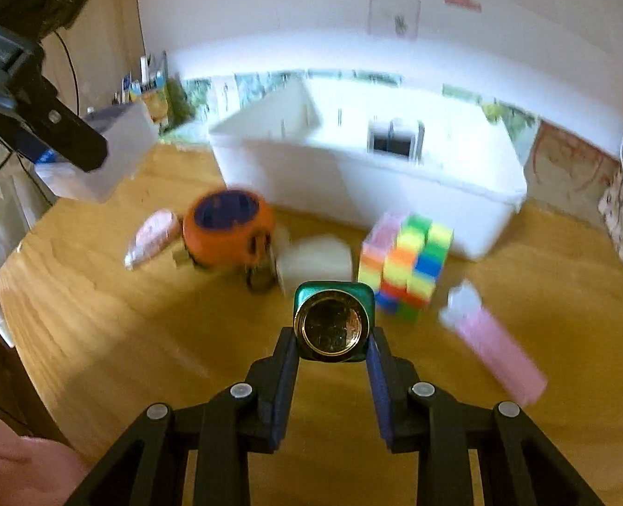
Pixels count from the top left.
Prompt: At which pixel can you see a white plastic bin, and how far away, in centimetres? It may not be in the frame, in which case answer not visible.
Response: (366, 184), 23 centimeters

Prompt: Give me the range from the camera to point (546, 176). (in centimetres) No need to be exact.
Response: 33 centimeters

